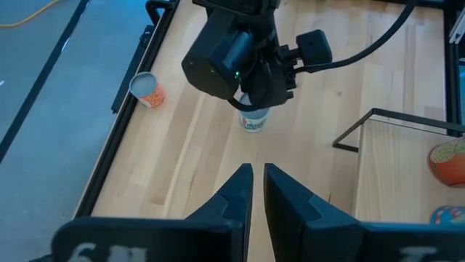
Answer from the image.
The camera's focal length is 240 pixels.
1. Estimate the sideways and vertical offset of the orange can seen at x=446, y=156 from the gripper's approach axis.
right by 28.2 cm and down by 8.5 cm
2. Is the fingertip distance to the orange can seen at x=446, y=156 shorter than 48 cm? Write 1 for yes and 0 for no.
1
